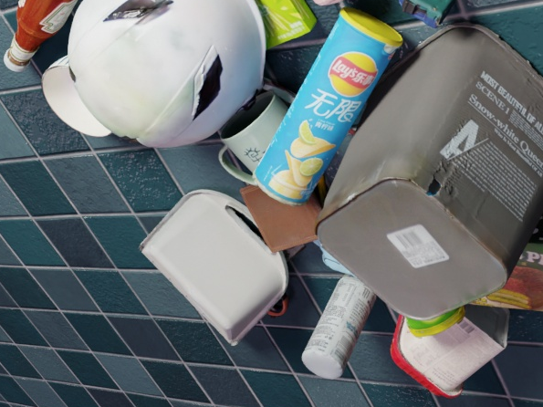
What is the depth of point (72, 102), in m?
1.073
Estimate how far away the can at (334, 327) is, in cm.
114.0
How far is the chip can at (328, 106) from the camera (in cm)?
88.7
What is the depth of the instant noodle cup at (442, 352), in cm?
108.7
